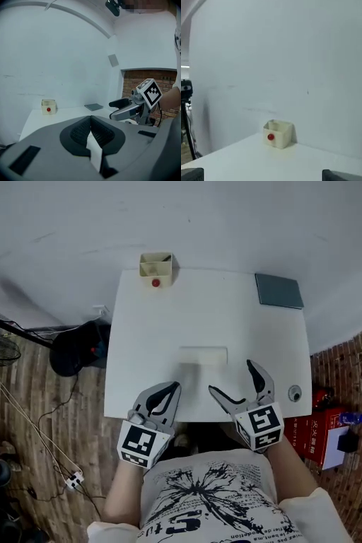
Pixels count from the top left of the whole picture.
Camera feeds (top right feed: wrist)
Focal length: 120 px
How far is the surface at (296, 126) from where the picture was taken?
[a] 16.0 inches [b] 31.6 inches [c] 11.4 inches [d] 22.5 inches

d

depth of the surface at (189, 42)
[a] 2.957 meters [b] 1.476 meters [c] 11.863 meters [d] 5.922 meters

b

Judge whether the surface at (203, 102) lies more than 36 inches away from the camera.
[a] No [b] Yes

b

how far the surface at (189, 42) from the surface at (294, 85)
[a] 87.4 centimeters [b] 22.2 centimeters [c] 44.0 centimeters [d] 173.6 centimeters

d

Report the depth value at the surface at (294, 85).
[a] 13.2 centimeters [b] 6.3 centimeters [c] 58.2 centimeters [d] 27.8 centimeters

c

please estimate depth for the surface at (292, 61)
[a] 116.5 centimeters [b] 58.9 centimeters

b

